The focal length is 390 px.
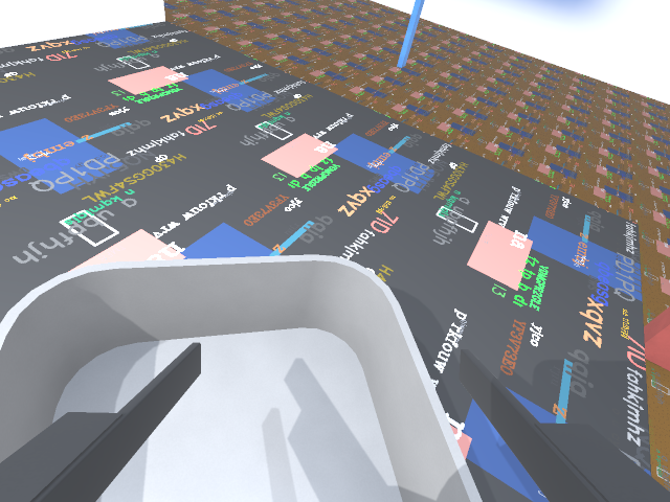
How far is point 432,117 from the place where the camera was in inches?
90.36

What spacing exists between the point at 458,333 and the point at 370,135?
0.263 metres

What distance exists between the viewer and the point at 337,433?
0.649ft

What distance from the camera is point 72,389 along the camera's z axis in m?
0.189

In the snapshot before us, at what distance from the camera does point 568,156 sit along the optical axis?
2258mm

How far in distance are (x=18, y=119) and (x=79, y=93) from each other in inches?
2.71

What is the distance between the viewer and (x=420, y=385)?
0.161 m

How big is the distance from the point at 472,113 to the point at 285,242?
2496 mm

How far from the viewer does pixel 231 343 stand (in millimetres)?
223

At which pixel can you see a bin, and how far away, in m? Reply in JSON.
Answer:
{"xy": [264, 392], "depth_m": 0.206}

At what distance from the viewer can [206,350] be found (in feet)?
0.711

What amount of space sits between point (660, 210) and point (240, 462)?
8.181 ft

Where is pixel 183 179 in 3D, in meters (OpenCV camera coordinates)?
(-0.126, -0.060, 0.325)

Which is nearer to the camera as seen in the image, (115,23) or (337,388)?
(337,388)

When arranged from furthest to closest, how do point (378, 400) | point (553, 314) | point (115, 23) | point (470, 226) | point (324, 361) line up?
1. point (115, 23)
2. point (470, 226)
3. point (553, 314)
4. point (324, 361)
5. point (378, 400)

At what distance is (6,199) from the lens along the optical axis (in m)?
0.273

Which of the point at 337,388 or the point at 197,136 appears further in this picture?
the point at 197,136

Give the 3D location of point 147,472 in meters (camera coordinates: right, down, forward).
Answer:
(-0.082, 0.097, 0.171)
